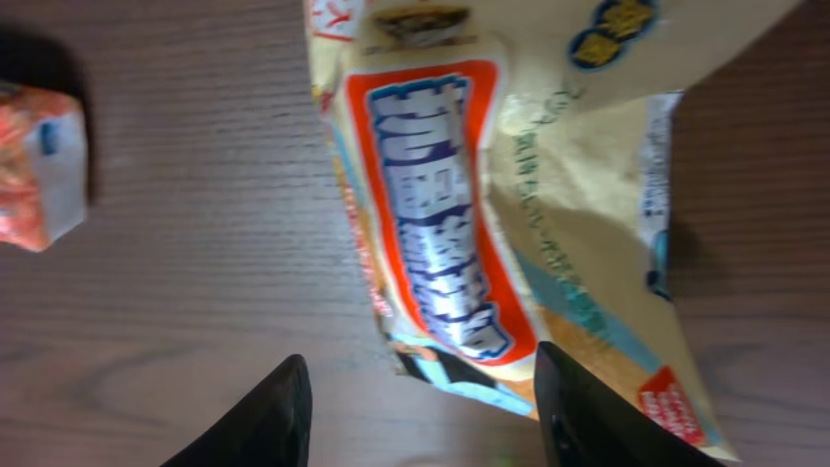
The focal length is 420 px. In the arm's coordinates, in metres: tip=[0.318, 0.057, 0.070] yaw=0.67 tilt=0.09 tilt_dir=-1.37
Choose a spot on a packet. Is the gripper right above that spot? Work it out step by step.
Packet: pixel (42, 116)
Going straight down, the gripper lands at: (414, 310)
Error right in the picture ≈ -0.122 m
Error up in the picture ≈ 0.044 m
Picture right, in the arm's axes = (cos(yaw), sin(yaw)) = (cos(0.67), sin(0.67)) = (0.784, 0.621)
Picture up, in the arm's axes = (-sin(yaw), cos(yaw)) = (-0.621, 0.784)
Move = error right × picture right + error up × picture up = -0.122 × (0.784, 0.621) + 0.044 × (-0.621, 0.784) = (-0.123, -0.041) m
Goal = tip + move = (0.318, 0.057) + (-0.123, -0.041) = (0.195, 0.016) m
Length of the move = √((-0.123)² + (-0.041)²) = 0.130 m
Lined up (within 0.02 m)? 0.130 ≥ 0.02, so no
